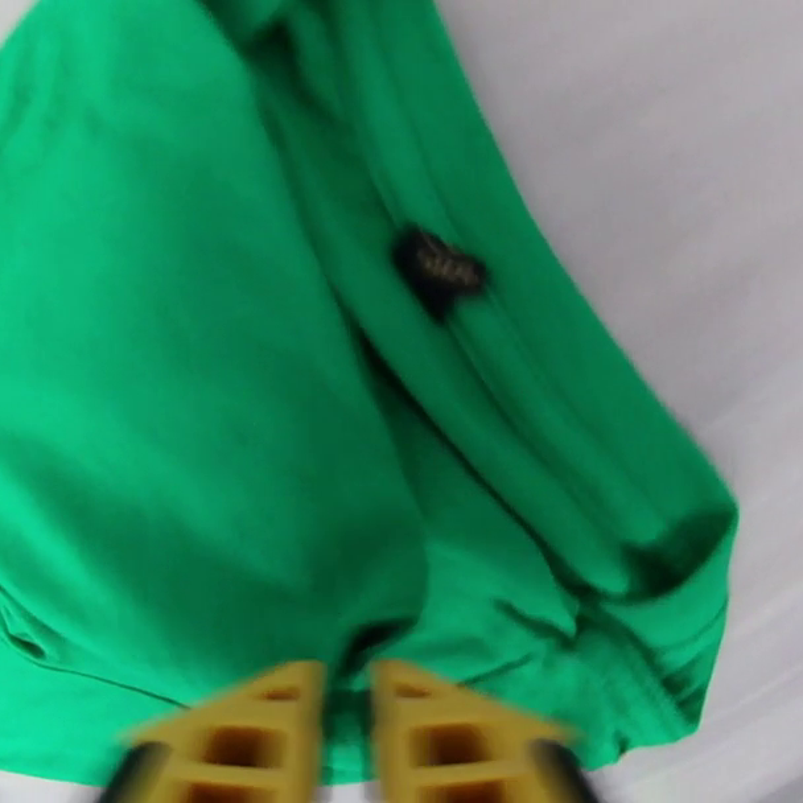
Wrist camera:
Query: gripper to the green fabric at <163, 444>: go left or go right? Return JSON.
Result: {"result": "left"}
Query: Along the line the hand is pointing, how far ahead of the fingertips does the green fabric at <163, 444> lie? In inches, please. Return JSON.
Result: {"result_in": 1.8}
